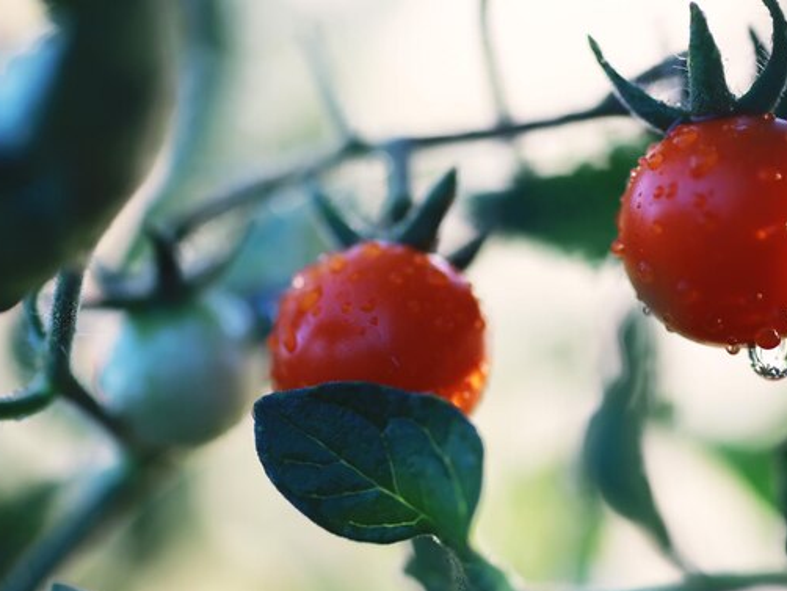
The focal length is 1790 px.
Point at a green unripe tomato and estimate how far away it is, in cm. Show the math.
Pixel: (181, 372)
Edge pixels: (121, 420), (250, 314)
Apparent span = sqrt((250 - 121)^2 + (420 - 314)^2) = 167 px
Real span ≈ 2.3 cm
Depth = focal length * real span / apparent span = 1790 * 2.3 / 167 = 24.7 cm
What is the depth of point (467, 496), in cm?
19.6
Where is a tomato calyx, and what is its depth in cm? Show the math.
Pixel: (403, 221)
Edge pixels: (319, 215), (486, 231)
Apparent span = sqrt((486 - 319)^2 + (231 - 215)^2) = 168 px
Real span ≈ 2.1 cm
Depth = focal length * real span / apparent span = 1790 * 2.1 / 168 = 22.4 cm
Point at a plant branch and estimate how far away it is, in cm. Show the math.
Pixel: (366, 149)
Edge pixels: (173, 220), (676, 74)
Apparent span = sqrt((676 - 173)^2 + (220 - 74)^2) = 524 px
Real span ≈ 7.2 cm
Depth = focal length * real span / apparent span = 1790 * 7.2 / 524 = 24.6 cm
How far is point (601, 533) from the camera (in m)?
0.317
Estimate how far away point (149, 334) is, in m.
0.247
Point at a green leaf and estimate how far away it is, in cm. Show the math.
Pixel: (627, 433)
Edge pixels: (627, 518), (634, 314)
Apparent span = sqrt((634 - 627)^2 + (518 - 314)^2) = 204 px
Real span ≈ 2.9 cm
Depth = focal length * real span / apparent span = 1790 * 2.9 / 204 = 25.4 cm
